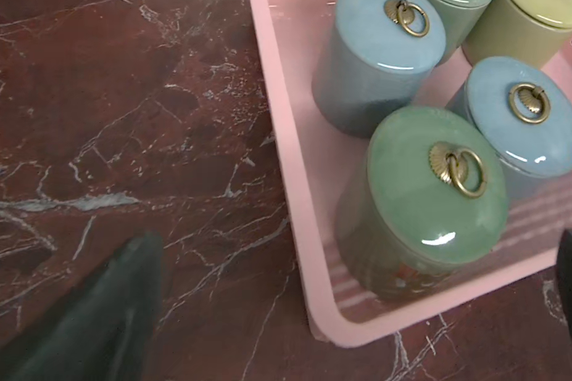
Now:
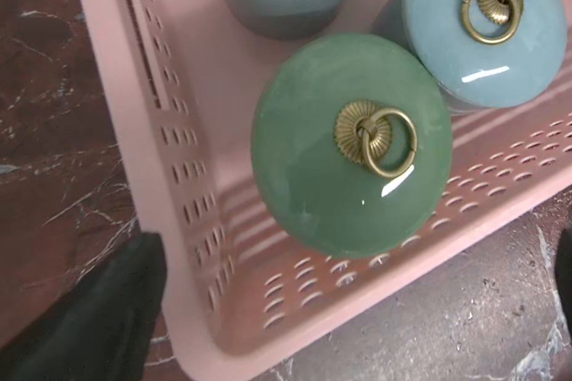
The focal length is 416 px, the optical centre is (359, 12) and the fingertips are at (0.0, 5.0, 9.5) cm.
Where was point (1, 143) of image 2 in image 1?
[131, 178]
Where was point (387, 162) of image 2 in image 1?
[467, 186]
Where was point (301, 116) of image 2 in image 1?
[402, 148]
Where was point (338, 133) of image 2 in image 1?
[431, 159]
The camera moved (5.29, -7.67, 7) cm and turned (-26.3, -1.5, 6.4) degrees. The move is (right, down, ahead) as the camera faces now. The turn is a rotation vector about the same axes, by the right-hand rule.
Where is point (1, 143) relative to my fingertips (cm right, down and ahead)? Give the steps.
Same point in image 1: (131, 178)
Lens distortion: small
Without the rotation = (131, 178) rotated by (26.3, 1.5, -6.4) degrees = (170, 0)
Parallax in x = 170 − 1 = 169 px
Pixels from centre = 170 − 359 = -189 px
Depth = (focal length × move right − pixels from centre × move ahead) ÷ parallax = (416 × 5.29 − (-189) × 7) ÷ 169 = (2200.64 − (-1323)) ÷ 169 = 3523.64 ÷ 169 = 20.8 cm
Right of the camera ≈ -18.0 cm
Down from the camera ≈ 6.1 cm
Offset = (right, down, depth) − fingertips = (-18.0, 6.1, 20.8) − (0.0, 5.0, 9.5) = (-18.0, 1.1, 11.3) cm
Between the fingers? no
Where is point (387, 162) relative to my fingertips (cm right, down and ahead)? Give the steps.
Same point in image 1: (467, 186)
Lens distortion: small
Without the rotation = (467, 186) rotated by (26.3, 1.5, -6.4) degrees = (478, -26)
Parallax in y = -26 − 162 = -188 px
Pixels from centre = -26 − 12 = -38 px
Depth = (focal length × move down − pixels from centre × move ahead) ÷ parallax = (416 × (-7.67) − (-38) × 7) ÷ (-188) = (-3190.72 − (-266)) ÷ (-188) = -2924.72 ÷ (-188) = 15.6 cm
Right of the camera ≈ 1.1 cm
Down from the camera ≈ 5.2 cm
Offset = (right, down, depth) − fingertips = (1.1, 5.2, 15.6) − (0.0, 5.0, 9.5) = (1.1, 0.2, 6.1) cm
Between the fingers? no
